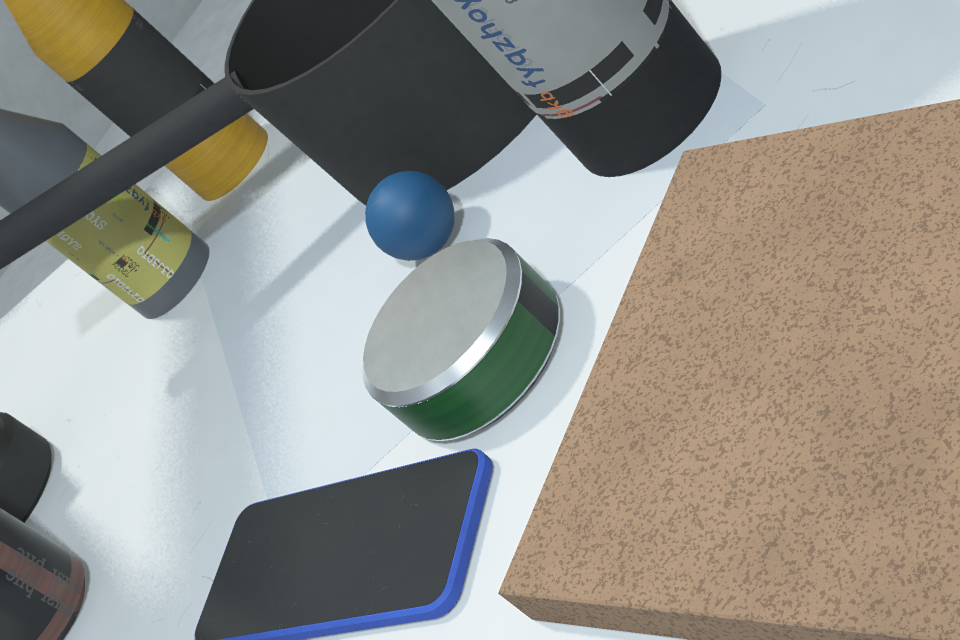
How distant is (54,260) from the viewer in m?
3.408

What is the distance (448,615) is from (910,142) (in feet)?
0.775

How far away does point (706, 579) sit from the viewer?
43.1 centimetres

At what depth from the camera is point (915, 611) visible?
378mm

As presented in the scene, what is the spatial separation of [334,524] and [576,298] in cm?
13.8

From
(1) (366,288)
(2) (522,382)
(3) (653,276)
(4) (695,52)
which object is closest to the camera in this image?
(3) (653,276)

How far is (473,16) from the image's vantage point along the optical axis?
0.575 metres

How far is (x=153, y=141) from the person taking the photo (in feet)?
2.436

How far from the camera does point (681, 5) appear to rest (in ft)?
2.242

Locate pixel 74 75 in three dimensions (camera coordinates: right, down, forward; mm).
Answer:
(-239, -144, 845)

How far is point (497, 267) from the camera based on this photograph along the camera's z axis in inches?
22.93

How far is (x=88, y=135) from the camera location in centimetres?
370.7

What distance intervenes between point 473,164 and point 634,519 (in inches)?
11.36

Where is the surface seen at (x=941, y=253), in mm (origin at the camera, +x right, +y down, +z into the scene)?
(145, -21, 449)

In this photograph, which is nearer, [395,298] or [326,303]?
[395,298]

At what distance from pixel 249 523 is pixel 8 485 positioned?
0.734 ft
